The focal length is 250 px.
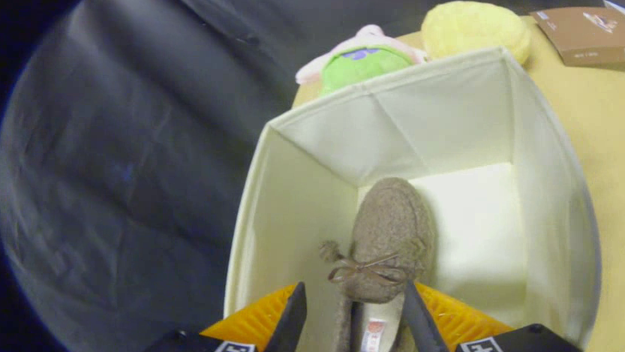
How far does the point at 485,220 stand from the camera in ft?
0.654

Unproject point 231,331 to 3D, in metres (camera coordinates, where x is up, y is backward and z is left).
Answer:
(-0.078, -0.086, 0.041)

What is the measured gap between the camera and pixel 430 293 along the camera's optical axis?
0.362 ft

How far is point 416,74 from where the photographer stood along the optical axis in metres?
0.134

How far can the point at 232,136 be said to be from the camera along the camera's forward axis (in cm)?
68.8

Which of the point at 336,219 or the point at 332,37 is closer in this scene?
the point at 336,219

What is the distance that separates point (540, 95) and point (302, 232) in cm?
20.4

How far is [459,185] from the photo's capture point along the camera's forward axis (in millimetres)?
228

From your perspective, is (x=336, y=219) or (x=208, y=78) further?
(x=208, y=78)

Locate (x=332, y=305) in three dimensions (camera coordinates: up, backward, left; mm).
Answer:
(-141, -204, -13)

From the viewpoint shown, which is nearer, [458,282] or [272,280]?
[272,280]

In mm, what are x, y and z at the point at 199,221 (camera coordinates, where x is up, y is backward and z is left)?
(-132, -616, 316)

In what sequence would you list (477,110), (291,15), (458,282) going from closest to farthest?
(477,110) → (458,282) → (291,15)

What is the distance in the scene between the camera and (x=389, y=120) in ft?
0.598

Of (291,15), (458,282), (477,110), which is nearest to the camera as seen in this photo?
(477,110)

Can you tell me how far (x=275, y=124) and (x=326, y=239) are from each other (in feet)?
0.420

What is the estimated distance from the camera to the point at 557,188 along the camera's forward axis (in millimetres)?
76

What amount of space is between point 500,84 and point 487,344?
0.171 meters

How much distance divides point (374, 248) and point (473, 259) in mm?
110

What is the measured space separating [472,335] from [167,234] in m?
0.665

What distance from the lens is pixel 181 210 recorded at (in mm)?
584

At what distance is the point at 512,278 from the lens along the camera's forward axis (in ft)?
0.525

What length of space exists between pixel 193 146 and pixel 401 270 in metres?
0.615
